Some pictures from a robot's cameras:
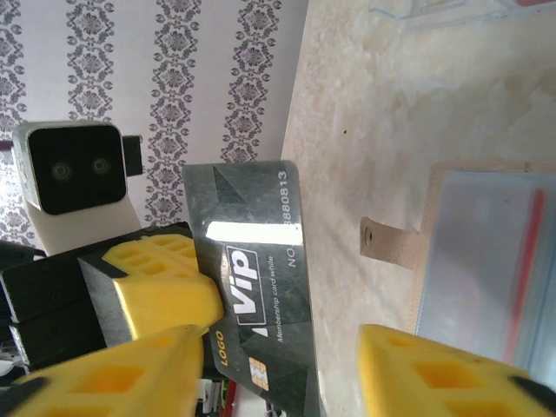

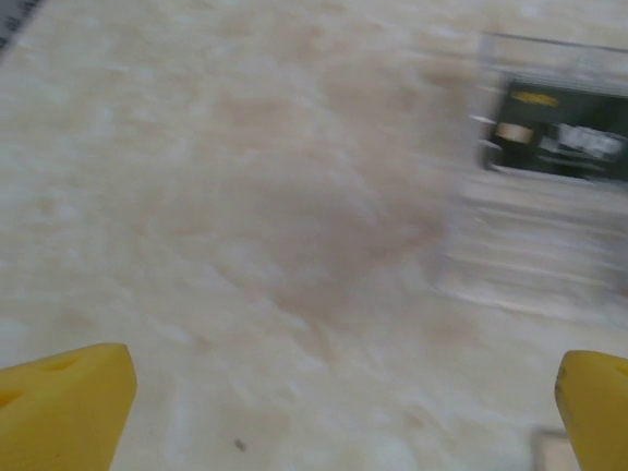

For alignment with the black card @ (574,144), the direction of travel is right.
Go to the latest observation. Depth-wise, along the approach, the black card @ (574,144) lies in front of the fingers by 0.13 metres.
